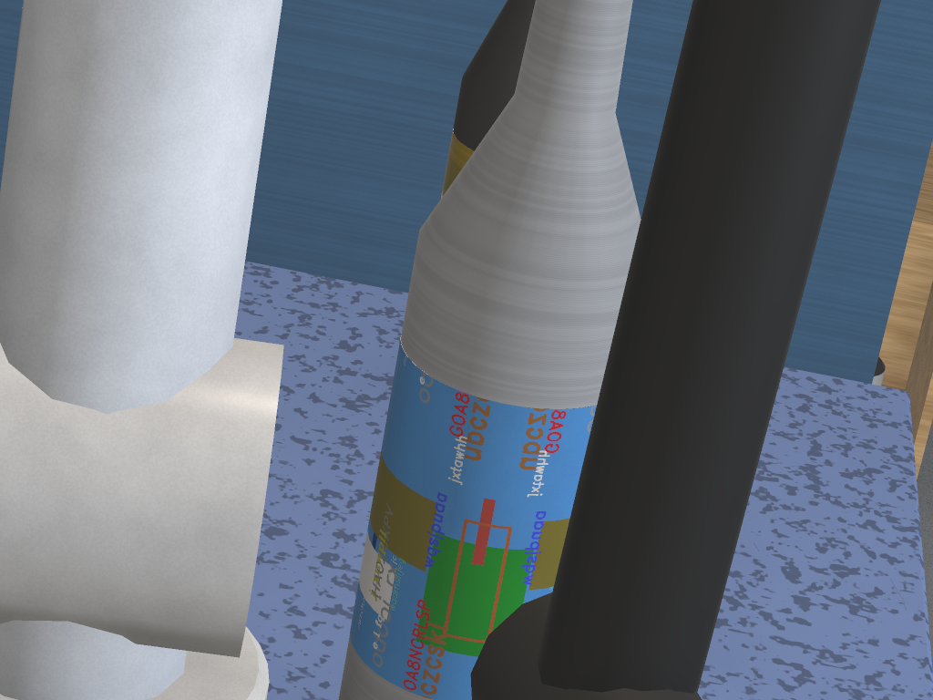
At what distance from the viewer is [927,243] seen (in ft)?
10.306

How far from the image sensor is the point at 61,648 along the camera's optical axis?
897 mm

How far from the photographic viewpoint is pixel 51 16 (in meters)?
0.850

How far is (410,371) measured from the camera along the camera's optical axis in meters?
0.912

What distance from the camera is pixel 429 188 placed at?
1571mm

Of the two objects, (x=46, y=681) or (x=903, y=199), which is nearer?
(x=46, y=681)

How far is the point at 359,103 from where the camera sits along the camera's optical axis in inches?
61.24

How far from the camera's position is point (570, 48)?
87.0 cm

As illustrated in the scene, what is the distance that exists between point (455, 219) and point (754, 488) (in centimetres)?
35.8

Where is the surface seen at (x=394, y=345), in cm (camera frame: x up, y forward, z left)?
(0.2, 128.3, 3.2)

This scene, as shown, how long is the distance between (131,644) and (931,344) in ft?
7.103

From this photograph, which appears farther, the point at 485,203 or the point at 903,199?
the point at 903,199

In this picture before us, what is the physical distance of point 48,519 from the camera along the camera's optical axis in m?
0.867

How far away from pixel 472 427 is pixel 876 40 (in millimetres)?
674

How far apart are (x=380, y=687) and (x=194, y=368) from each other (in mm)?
137

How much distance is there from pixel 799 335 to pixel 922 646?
1.596 feet

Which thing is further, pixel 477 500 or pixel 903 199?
pixel 903 199

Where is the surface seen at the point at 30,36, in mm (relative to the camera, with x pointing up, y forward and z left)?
(94, 861, 131)

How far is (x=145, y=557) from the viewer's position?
0.871 m

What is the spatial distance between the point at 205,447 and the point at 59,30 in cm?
13.3

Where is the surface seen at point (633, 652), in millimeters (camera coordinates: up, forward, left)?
(-84, 800, -47)
